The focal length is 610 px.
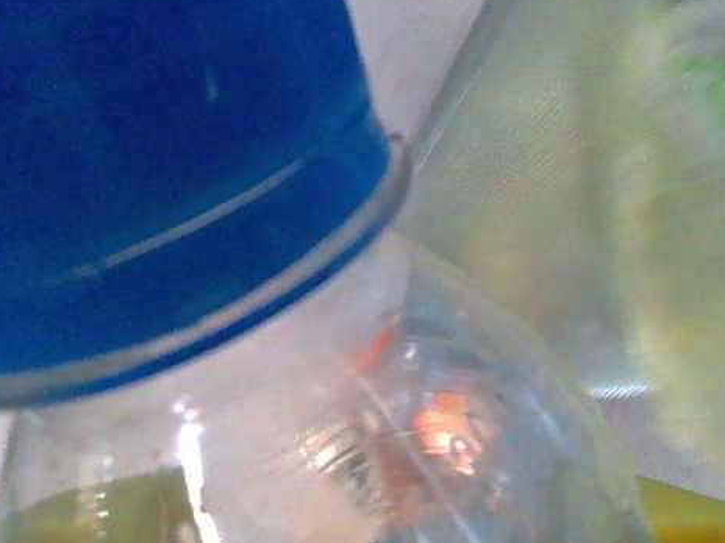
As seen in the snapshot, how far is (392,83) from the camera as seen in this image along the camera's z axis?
1.537 ft

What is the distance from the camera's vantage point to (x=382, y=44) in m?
0.476

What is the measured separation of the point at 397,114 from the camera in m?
0.461

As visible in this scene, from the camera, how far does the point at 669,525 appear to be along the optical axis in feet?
0.227

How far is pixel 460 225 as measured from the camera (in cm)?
29.2

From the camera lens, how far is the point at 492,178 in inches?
9.93

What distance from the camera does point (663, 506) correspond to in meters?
0.073

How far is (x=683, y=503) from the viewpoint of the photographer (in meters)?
0.073
